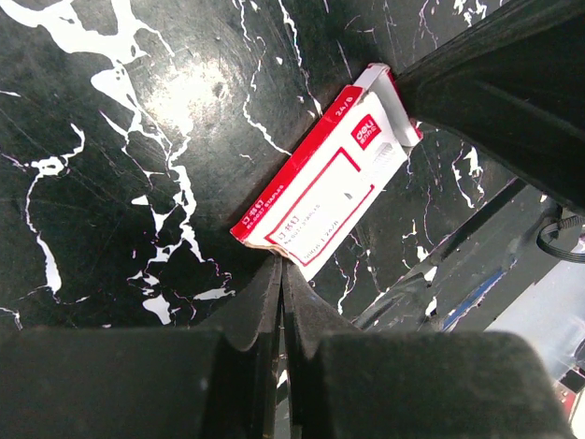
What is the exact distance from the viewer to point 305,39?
118 mm

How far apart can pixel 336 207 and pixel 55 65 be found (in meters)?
0.097

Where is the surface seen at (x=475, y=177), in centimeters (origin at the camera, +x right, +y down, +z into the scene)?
(10.2, -2.3, 20.4)

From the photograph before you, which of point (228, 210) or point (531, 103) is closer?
point (531, 103)

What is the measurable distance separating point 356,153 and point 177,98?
0.065 m

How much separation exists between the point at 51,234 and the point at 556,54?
0.142 m

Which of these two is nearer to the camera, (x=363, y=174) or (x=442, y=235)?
(x=363, y=174)

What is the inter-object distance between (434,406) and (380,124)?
4.65 inches

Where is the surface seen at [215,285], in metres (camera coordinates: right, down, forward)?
(-0.030, 0.025, 0.140)

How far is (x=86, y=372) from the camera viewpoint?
3.1 centimetres

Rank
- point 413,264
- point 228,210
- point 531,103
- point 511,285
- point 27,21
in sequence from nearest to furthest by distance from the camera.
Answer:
point 27,21, point 531,103, point 228,210, point 413,264, point 511,285

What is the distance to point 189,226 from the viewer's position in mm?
124

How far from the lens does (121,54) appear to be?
0.093 metres

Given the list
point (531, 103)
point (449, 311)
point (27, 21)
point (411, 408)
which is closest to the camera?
point (411, 408)

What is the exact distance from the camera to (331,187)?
0.442 feet

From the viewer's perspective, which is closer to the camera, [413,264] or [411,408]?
[411,408]

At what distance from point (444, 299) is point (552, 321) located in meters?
0.261

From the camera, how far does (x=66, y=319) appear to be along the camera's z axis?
0.114 meters

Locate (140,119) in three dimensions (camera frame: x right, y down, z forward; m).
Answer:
(-0.043, -0.028, 0.102)

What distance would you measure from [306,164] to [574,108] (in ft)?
0.250

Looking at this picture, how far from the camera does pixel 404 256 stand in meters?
0.200

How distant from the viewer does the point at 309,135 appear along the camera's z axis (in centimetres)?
13.2

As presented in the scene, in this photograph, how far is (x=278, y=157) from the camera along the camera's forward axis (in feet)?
0.431
